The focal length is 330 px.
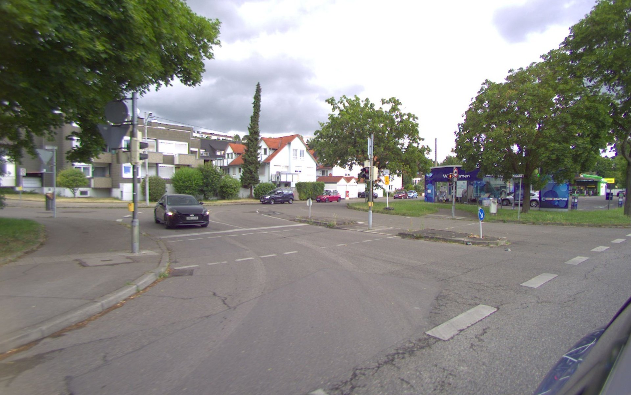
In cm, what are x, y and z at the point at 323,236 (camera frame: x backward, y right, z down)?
(-1189, 46, 151)

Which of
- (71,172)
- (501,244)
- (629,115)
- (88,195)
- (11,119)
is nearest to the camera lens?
(501,244)

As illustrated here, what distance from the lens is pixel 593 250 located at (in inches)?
364

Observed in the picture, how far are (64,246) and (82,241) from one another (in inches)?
35.5

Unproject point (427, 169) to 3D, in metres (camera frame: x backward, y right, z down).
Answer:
(-32.27, 11.44, -2.28)

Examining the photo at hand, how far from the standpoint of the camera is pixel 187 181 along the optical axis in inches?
1416

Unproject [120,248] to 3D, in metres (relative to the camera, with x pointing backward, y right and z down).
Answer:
(-8.73, -5.11, 1.41)

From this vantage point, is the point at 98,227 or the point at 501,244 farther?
the point at 98,227

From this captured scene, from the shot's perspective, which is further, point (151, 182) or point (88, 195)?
point (88, 195)

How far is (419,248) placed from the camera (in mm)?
9497

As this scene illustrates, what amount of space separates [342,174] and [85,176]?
43523 millimetres

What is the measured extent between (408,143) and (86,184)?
32796 mm

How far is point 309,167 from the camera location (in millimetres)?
56426

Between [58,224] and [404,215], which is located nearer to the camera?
[58,224]

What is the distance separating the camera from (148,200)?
30292 mm

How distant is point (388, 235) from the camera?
40.5 ft

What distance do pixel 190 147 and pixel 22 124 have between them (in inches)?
1343

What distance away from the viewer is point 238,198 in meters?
41.4

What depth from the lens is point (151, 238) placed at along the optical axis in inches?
431

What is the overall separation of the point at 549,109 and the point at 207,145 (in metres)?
71.6

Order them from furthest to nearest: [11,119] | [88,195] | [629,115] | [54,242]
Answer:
1. [88,195]
2. [629,115]
3. [11,119]
4. [54,242]

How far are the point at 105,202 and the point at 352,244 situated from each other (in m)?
30.4

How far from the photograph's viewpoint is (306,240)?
433 inches
